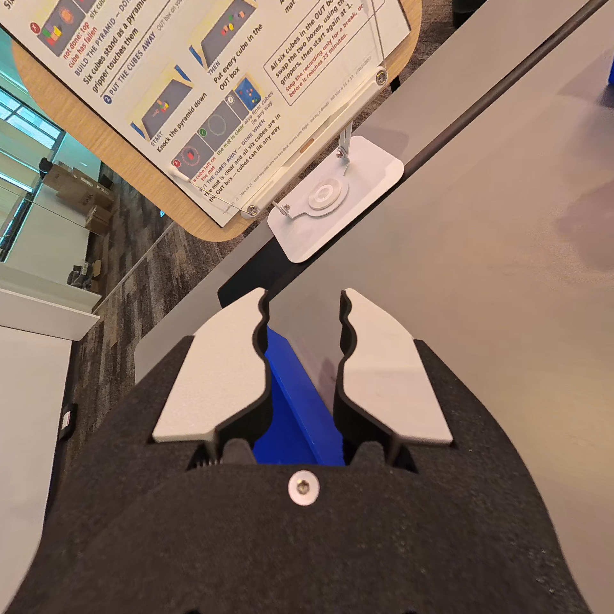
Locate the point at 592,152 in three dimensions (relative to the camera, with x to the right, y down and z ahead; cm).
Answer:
(29.3, -15.9, 26.4)

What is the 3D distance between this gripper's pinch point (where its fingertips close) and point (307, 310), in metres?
0.240

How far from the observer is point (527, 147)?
0.301 metres

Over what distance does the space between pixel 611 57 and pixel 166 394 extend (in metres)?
0.530

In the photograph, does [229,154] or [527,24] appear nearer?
[229,154]

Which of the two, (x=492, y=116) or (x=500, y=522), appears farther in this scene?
(x=492, y=116)

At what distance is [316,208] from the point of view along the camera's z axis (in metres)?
0.437

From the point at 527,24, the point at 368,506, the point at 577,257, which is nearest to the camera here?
the point at 368,506

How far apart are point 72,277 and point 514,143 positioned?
14.069 ft

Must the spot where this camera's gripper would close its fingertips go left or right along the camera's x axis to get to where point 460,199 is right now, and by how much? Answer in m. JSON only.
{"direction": "right", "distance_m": 0.192}

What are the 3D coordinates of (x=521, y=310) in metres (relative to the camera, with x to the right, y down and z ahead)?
(0.207, 0.003, 0.249)

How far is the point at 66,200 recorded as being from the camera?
13.658ft

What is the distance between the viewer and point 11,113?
479.9 centimetres

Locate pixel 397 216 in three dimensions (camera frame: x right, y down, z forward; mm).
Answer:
(127, -126, 361)

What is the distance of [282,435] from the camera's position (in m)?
0.335

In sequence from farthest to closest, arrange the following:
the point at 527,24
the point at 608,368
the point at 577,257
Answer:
the point at 527,24, the point at 577,257, the point at 608,368

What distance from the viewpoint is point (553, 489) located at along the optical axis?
198mm

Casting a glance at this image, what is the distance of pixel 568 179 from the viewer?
26.7 centimetres

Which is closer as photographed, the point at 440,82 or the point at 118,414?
the point at 118,414

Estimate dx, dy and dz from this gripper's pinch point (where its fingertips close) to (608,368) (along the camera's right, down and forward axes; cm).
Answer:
(24.2, 5.7, 6.1)

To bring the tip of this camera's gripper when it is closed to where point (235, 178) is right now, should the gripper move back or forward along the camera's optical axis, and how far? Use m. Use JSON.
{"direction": "forward", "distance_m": 0.149}

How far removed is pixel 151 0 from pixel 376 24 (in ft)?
0.668

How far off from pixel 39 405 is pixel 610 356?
333.0cm

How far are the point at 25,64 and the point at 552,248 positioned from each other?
1.654ft

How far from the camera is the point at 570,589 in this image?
42 mm

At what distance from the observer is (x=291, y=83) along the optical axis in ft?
0.860

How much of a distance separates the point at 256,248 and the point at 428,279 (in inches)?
12.77
